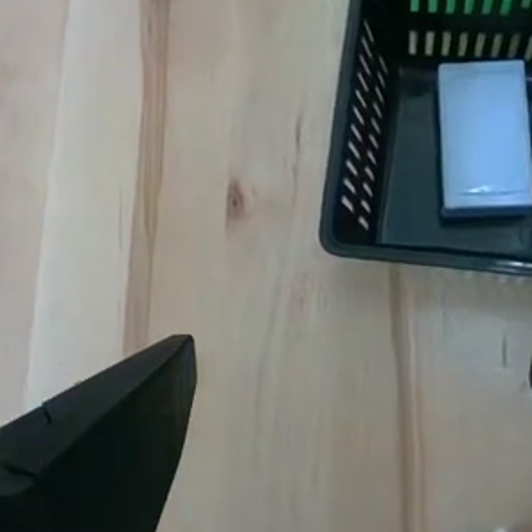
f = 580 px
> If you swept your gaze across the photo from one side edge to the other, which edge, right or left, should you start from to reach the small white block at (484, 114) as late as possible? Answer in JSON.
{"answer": "left"}
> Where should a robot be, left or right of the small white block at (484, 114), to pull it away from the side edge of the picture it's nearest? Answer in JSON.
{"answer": "left"}
